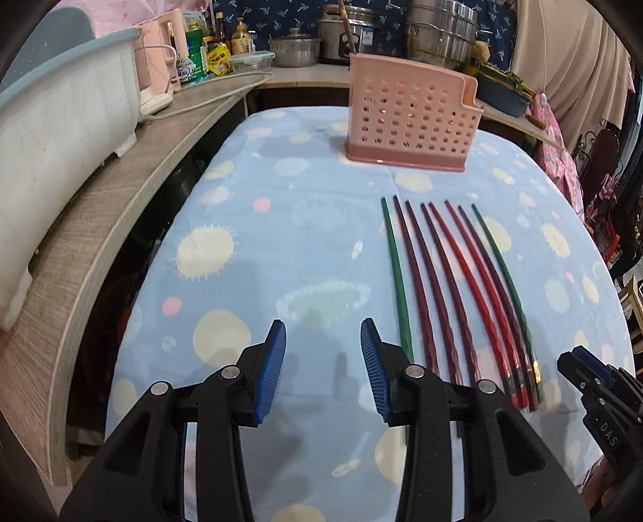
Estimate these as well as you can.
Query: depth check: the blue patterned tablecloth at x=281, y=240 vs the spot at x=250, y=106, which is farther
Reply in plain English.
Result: The spot at x=250, y=106 lies farther out.
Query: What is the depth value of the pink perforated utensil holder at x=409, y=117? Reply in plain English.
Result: It's about 26.0 cm away.
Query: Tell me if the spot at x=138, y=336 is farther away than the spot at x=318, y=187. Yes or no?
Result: no
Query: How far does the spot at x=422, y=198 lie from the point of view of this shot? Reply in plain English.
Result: Maybe 27.0 cm.
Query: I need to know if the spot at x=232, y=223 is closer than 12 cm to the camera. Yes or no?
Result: no
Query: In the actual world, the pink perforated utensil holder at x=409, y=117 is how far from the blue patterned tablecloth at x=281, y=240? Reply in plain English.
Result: It's about 22.2 cm.
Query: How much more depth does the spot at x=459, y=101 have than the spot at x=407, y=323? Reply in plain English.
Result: by 5.2 cm
